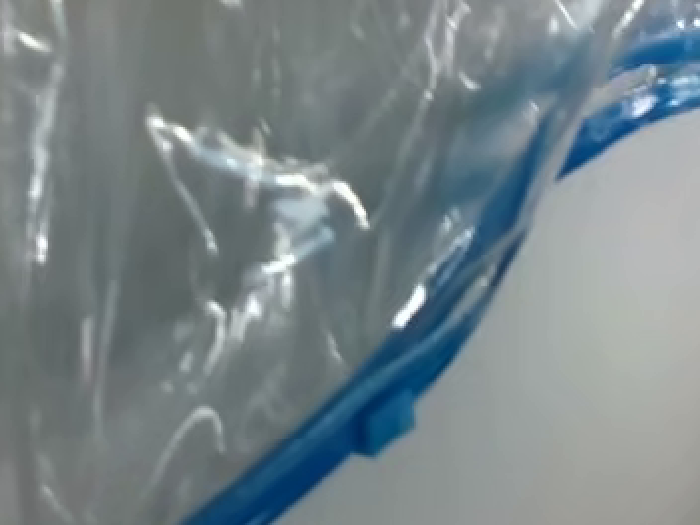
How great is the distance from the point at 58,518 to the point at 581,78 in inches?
6.21

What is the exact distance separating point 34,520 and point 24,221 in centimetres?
4.3

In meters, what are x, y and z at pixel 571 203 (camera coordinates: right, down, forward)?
(0.053, -0.014, 0.286)

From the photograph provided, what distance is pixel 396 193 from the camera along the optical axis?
225 millimetres

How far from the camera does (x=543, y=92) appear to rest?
261mm

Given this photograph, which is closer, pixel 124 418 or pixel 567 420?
pixel 124 418

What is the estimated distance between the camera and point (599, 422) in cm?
32.0

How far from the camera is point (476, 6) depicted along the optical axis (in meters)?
0.237

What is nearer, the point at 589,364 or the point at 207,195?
the point at 207,195

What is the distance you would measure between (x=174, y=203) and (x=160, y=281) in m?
0.012

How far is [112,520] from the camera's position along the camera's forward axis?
0.181 m

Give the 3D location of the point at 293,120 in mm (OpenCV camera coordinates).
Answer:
(-9, -24, 200)

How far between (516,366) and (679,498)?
131 mm

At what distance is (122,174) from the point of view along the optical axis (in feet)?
0.566

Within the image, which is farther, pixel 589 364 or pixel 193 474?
pixel 589 364

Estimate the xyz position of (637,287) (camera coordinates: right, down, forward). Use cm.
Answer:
(7.8, 0.7, 32.5)

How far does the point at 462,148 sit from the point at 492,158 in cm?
1.1

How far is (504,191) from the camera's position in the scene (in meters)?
0.254

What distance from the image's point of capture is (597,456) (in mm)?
323

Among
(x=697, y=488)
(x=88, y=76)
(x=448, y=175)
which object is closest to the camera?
(x=88, y=76)

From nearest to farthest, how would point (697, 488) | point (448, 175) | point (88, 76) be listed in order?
point (88, 76) → point (448, 175) → point (697, 488)

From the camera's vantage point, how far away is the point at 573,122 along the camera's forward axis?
0.273 metres

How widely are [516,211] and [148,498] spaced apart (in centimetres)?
11.0
